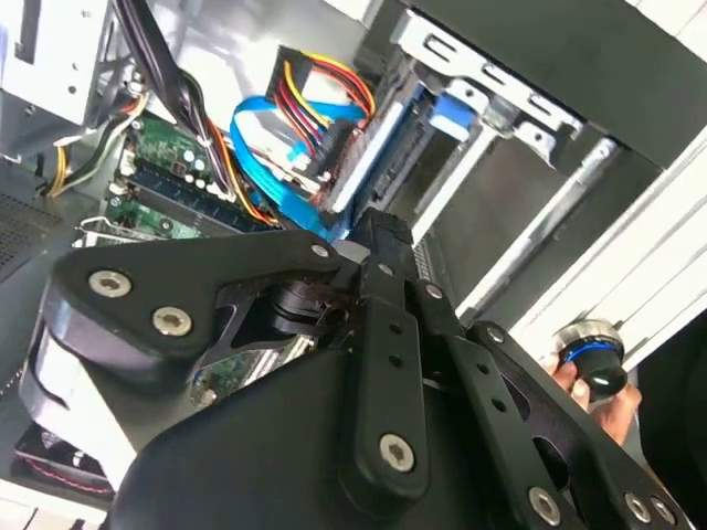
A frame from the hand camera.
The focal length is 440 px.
depth to pixel (263, 76) (mm) = 324
pixel (443, 95) distance from lens (mm) = 180
camera depth of pixel (312, 392) (mm) = 76
